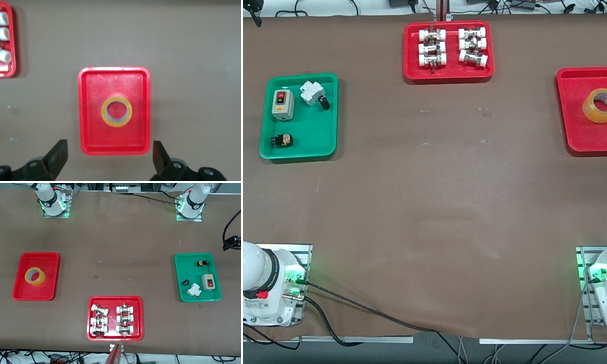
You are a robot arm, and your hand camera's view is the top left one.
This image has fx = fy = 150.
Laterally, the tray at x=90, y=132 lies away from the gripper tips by 107 mm to the left.
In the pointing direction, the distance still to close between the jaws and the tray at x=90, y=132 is 397 mm.
